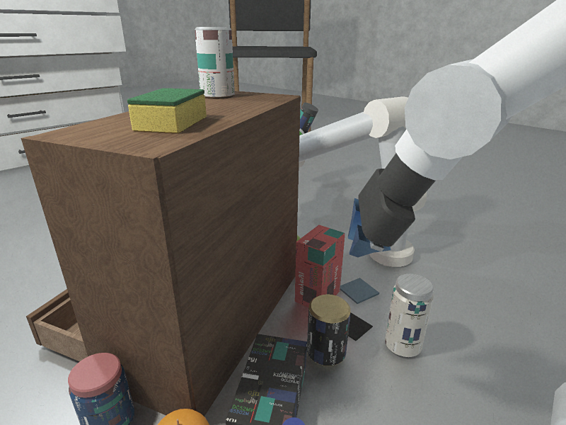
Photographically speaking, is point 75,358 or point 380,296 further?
point 380,296

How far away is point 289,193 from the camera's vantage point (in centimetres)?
78.4

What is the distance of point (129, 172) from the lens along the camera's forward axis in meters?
0.41

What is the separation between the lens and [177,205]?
1.416 feet

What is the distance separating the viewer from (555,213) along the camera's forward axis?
1253 mm

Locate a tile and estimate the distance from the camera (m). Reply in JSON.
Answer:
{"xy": [357, 327], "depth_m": 0.767}

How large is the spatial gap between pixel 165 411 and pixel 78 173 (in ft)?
1.28

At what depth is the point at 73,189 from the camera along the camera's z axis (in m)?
0.46

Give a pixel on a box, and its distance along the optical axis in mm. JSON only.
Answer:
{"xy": [318, 264], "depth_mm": 760}

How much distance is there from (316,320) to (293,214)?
26.5 centimetres

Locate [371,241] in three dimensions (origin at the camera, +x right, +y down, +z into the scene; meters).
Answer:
(0.105, 0.034, 0.443)

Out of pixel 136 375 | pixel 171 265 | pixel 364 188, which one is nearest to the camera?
pixel 171 265

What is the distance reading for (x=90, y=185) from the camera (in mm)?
440

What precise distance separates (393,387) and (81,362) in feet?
1.64

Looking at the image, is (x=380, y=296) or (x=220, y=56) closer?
(x=220, y=56)

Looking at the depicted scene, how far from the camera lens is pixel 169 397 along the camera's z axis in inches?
22.32

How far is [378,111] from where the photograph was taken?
2.858 feet

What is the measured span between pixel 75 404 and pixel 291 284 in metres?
0.50

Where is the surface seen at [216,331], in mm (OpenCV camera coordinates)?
(-103, 183, 579)

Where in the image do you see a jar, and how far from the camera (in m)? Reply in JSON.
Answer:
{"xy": [409, 314], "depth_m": 0.653}
